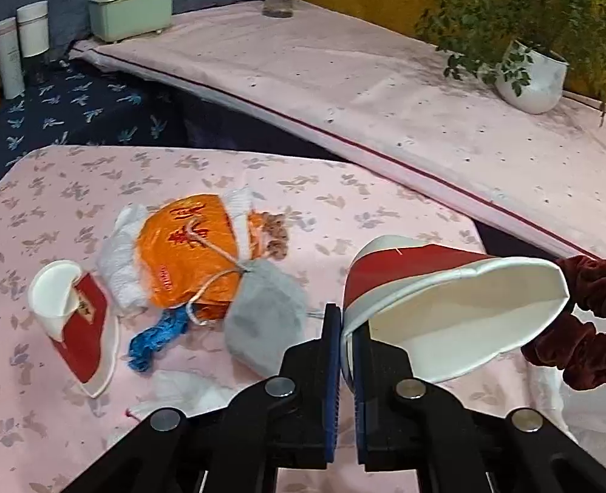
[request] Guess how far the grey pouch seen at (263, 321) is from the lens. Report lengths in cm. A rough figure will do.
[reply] 27 centimetres
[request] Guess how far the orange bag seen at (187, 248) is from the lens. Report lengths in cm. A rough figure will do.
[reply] 28 centimetres
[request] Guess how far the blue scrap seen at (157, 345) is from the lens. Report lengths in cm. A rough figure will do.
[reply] 27 centimetres
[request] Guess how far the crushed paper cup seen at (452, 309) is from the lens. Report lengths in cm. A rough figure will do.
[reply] 13 centimetres
